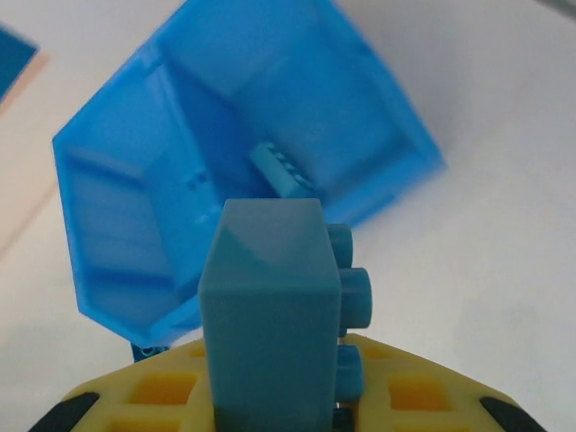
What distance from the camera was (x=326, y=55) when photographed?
1.252 feet

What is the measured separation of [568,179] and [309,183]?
0.19 metres

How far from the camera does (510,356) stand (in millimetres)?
262

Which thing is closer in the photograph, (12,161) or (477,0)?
(477,0)

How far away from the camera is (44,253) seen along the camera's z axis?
557 mm

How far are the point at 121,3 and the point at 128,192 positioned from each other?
0.23m

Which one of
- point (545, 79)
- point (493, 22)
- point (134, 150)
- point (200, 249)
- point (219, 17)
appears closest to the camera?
point (545, 79)

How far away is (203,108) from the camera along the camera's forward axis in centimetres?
35.7

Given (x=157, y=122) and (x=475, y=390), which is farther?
(x=157, y=122)

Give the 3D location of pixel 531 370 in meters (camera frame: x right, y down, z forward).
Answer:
(0.160, 0.101, 0.255)

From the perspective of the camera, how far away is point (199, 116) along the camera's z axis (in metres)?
0.34

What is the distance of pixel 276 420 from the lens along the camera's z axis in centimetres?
6.1

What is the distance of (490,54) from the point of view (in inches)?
12.32

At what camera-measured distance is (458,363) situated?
276mm

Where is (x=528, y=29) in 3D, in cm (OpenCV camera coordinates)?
(18.8, -14.6, 30.2)

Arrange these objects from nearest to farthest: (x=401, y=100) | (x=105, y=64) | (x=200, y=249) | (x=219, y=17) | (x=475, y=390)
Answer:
(x=475, y=390) → (x=401, y=100) → (x=219, y=17) → (x=200, y=249) → (x=105, y=64)

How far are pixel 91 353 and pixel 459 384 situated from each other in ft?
1.63

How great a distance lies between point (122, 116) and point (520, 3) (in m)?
0.38

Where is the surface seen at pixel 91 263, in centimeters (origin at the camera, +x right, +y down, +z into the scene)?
(-17.9, 4.3, 34.9)

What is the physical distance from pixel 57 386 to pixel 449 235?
1.625 feet

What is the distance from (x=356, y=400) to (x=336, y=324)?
0.056 ft

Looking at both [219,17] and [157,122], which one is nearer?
[219,17]

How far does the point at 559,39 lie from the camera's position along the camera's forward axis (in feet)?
0.95
